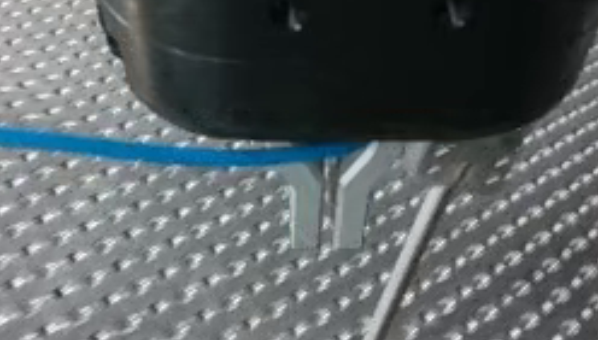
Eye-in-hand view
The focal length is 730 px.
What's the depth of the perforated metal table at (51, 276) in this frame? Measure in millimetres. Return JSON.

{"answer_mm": 306}

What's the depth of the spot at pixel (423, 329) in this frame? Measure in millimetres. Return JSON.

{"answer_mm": 328}

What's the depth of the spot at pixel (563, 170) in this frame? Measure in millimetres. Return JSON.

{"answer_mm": 445}

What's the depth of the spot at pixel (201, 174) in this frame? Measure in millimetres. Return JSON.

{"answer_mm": 376}

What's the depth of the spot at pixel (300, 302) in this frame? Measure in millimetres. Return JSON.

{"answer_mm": 325}

